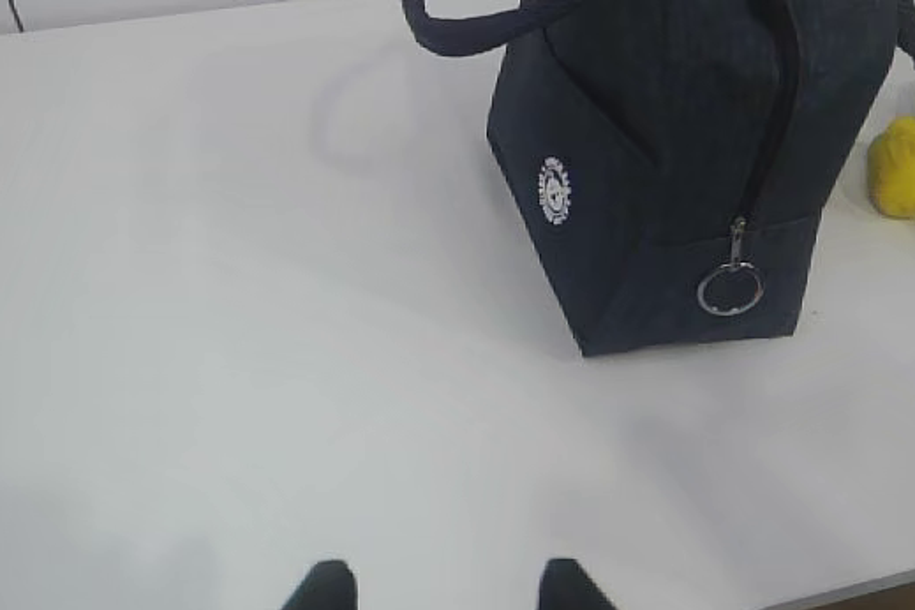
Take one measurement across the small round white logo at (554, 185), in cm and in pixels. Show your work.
Real size ≈ 3.1 cm
Edge pixels: (554, 157), (554, 224)
Size in pixels = 224 - 157 = 67 px
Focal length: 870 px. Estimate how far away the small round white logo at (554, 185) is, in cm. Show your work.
Depth = focal length * real size / size in pixels = 870 * 3.1 / 67 = 40.3 cm
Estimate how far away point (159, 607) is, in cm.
34.2
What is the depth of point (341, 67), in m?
0.56
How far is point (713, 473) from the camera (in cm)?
38.5
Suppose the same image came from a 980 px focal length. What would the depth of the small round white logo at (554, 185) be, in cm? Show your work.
Depth = focal length * real size / size in pixels = 980 * 3.1 / 67 = 45.3 cm
